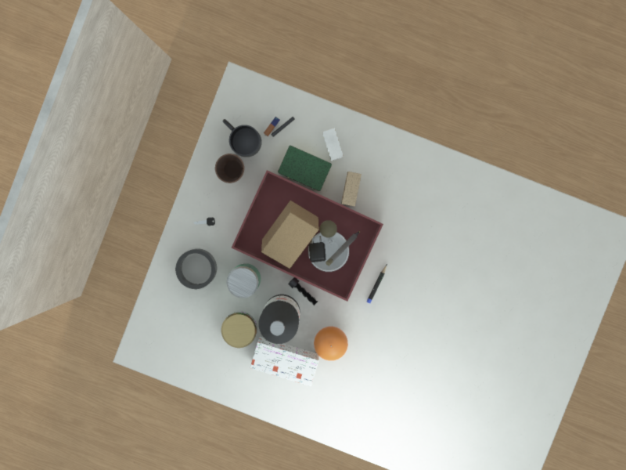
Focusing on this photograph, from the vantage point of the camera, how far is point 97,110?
2.597 metres

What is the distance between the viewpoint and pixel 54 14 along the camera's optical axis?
3.303m

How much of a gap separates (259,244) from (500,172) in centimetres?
60.4

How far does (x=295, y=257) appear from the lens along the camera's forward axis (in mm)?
2470

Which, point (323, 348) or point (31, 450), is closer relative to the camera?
point (323, 348)

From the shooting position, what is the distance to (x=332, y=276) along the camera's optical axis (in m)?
2.549

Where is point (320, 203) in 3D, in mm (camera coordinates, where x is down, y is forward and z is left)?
(-76, 2543, -18)

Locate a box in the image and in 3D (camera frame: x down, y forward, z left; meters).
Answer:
(285, 361), at (0.293, 2.460, 0.065)

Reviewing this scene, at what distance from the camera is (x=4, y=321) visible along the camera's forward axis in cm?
248.9

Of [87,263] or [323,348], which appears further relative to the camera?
[87,263]

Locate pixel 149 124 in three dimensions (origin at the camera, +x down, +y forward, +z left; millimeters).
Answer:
(-346, 3314, 513)

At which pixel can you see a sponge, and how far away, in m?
[304, 168], 2.517 m

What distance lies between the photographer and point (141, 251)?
3329 millimetres

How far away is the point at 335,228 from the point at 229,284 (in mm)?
279

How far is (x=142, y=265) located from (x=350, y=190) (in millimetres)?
1090

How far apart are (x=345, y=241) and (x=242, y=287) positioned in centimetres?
26.8

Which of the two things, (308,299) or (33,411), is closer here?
(308,299)

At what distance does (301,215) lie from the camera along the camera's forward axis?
2446 millimetres

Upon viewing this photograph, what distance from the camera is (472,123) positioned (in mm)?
3311
